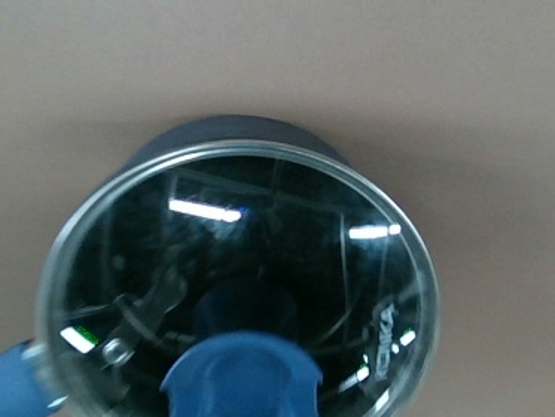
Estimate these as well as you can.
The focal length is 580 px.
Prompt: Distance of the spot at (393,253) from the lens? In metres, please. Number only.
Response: 0.255

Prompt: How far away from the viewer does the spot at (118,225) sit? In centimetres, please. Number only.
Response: 24.4

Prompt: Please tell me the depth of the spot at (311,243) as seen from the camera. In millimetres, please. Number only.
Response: 266

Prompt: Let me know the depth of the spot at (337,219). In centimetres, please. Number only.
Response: 25.9

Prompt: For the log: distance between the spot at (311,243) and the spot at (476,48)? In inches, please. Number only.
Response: 5.4

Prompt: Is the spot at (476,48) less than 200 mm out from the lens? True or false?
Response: false

